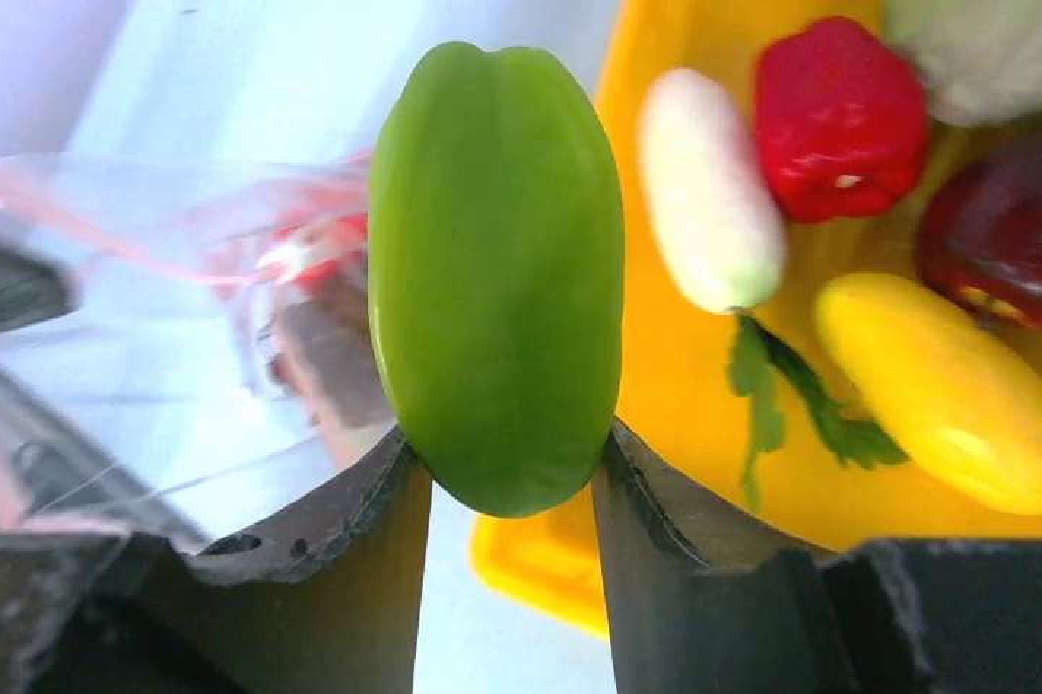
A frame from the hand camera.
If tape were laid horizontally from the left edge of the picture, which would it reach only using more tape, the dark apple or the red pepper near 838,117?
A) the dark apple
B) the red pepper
A) the dark apple
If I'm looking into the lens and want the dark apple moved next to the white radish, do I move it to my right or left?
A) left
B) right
B) right
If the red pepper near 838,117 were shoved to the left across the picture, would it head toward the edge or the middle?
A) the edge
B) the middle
B) the middle
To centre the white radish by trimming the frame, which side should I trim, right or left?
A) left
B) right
A) left
